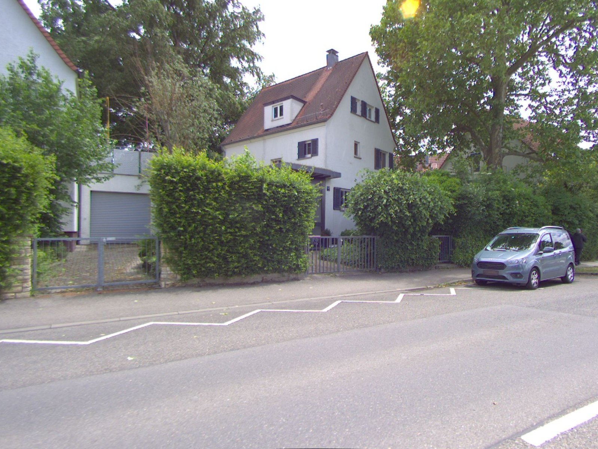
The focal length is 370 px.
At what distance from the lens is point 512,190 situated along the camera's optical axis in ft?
48.6

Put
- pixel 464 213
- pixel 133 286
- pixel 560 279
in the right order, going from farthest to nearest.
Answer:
pixel 464 213 → pixel 560 279 → pixel 133 286

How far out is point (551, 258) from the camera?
10538mm

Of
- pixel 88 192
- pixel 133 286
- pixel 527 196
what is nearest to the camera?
pixel 133 286

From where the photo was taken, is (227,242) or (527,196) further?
(527,196)

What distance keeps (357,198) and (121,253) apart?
29.7ft

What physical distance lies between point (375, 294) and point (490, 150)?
16798mm

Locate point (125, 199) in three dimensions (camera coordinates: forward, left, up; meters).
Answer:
(17.86, 8.16, 1.10)

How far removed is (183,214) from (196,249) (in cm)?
88

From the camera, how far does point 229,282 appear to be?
32.1 ft

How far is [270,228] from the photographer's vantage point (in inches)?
402

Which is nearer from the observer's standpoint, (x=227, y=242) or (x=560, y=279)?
(x=227, y=242)

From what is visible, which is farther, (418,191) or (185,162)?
(418,191)

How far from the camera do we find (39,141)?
438 inches

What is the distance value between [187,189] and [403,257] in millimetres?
7603

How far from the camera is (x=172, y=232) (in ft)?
29.4

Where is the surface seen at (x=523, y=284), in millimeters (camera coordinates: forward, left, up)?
(9957, -6281, -1628)

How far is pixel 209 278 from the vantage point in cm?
953

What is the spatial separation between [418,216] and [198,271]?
7255 mm

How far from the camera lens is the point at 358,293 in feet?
30.8

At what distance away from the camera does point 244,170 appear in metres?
9.68

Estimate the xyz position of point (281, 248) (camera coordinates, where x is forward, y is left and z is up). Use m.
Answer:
(10.52, 0.48, -0.65)

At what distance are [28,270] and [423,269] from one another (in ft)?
37.1
